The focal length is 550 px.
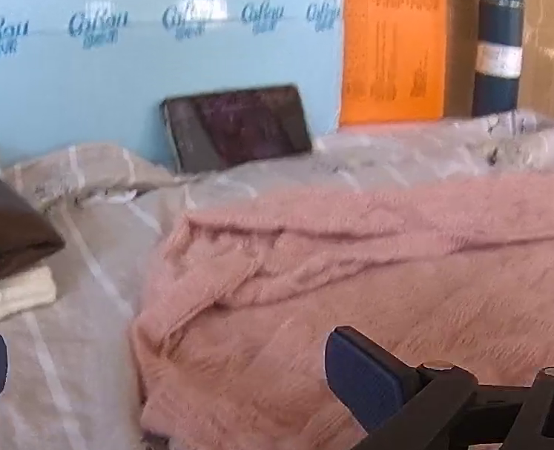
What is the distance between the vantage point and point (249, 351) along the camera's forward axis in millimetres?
233

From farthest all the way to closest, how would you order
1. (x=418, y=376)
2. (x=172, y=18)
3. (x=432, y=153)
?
(x=432, y=153) > (x=172, y=18) > (x=418, y=376)

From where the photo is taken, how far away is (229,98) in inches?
20.47

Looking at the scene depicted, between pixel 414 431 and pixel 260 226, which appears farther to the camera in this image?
pixel 260 226

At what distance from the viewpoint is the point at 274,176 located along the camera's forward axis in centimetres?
46.6

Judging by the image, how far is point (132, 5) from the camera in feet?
1.420

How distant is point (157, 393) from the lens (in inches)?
7.50

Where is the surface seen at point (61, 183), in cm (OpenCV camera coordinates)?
(-15.2, -2.9, 37.0)

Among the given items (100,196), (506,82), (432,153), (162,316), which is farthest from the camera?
(506,82)

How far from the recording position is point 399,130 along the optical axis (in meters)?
0.644

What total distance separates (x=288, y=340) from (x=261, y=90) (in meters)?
0.361

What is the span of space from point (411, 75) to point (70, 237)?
54.3 cm

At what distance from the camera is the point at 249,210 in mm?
340

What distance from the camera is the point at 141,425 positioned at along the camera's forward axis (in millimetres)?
191

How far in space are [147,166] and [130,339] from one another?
0.240 meters

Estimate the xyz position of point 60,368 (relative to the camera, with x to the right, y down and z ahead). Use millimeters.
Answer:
(-93, 64, 225)

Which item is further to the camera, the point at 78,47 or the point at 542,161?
the point at 542,161

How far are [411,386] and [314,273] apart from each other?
19.3 centimetres

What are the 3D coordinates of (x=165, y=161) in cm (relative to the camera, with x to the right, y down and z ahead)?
(-10.1, -5.8, 49.6)

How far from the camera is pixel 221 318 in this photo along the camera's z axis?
257mm

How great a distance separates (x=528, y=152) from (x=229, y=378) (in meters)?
0.462

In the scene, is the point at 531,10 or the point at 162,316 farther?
the point at 531,10
